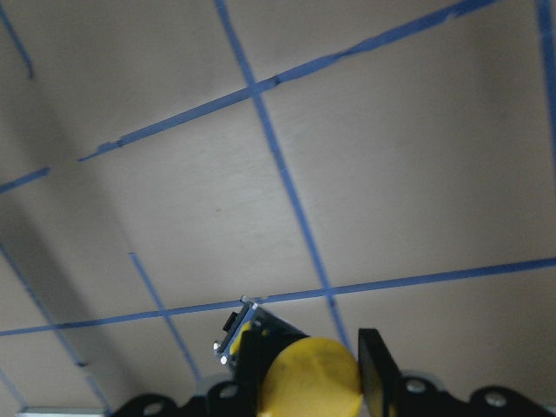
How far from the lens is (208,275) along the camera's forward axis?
51.7 centimetres

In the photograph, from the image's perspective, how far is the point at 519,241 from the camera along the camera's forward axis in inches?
14.92

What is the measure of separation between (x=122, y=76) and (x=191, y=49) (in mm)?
89

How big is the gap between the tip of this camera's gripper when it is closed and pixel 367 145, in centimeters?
26.0

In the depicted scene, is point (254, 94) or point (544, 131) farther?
point (254, 94)

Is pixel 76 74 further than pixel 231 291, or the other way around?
pixel 231 291

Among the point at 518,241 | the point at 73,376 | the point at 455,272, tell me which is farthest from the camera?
the point at 73,376

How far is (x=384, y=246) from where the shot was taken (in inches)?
16.67

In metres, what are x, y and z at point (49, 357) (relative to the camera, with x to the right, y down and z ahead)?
(-0.417, 0.269, 0.727)

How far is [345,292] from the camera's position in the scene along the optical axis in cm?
46.5

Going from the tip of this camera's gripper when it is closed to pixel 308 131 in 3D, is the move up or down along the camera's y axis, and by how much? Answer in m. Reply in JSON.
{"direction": "up", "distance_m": 0.132}

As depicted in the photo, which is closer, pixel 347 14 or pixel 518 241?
pixel 347 14

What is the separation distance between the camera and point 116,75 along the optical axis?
0.425 metres

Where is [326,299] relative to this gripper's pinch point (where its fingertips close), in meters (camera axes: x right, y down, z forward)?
(0.043, 0.050, 0.317)

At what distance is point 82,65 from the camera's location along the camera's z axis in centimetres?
43.2

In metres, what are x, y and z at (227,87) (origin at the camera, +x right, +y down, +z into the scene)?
(-0.051, -0.119, 0.395)

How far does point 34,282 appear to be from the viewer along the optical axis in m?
0.635

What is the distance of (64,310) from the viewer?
2.108 feet

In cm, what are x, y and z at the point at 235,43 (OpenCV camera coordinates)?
(-4.1, -15.3, 37.3)

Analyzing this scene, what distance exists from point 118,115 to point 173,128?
0.067 meters

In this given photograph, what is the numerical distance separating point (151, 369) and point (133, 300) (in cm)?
14.2

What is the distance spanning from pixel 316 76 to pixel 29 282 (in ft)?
1.840

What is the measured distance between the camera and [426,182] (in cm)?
38.0

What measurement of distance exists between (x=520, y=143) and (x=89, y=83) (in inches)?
16.99

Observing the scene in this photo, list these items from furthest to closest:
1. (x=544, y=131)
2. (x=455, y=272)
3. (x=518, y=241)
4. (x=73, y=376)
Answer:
1. (x=73, y=376)
2. (x=455, y=272)
3. (x=518, y=241)
4. (x=544, y=131)

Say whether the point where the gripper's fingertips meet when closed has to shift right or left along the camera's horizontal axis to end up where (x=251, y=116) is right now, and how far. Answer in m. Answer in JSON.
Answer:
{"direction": "left", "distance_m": 0.040}

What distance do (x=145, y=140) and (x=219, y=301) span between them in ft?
0.742
